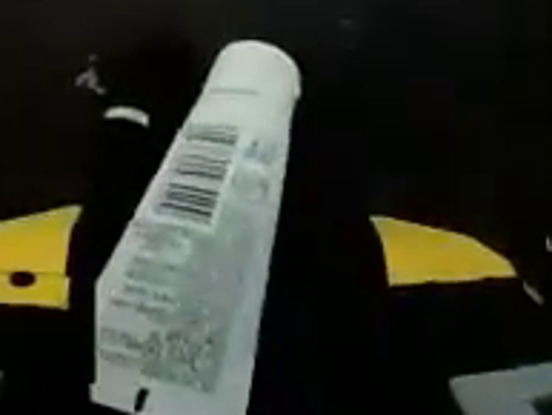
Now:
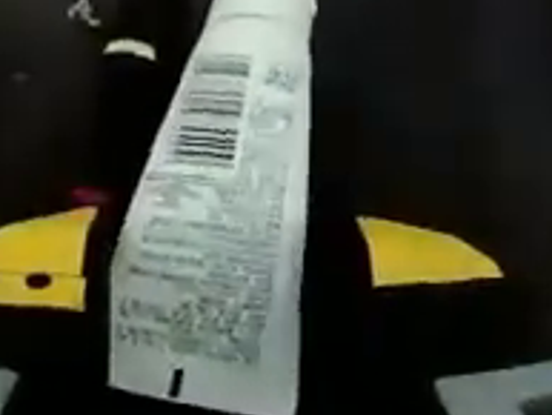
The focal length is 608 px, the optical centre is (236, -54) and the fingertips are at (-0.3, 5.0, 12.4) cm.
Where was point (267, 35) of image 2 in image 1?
[253, 111]
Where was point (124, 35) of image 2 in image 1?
[124, 103]
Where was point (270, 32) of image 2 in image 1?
[256, 109]
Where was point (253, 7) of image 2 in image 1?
[243, 85]
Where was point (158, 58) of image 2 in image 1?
[152, 126]
